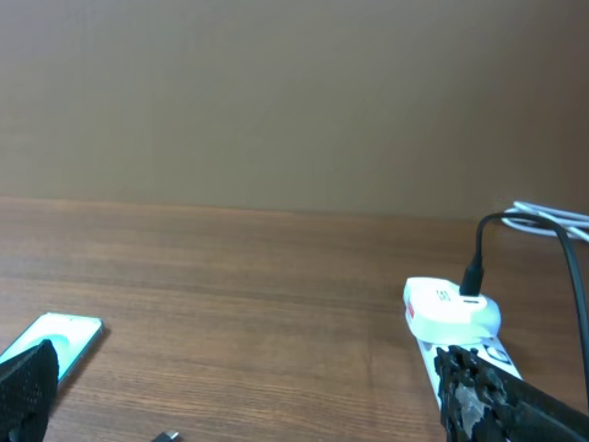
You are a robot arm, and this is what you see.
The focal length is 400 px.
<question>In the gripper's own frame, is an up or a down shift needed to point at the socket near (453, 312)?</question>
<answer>down</answer>
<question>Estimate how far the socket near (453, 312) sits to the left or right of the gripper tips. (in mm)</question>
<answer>right 164mm</answer>
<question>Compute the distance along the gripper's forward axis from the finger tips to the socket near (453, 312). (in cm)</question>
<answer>roughly 19.2cm</answer>
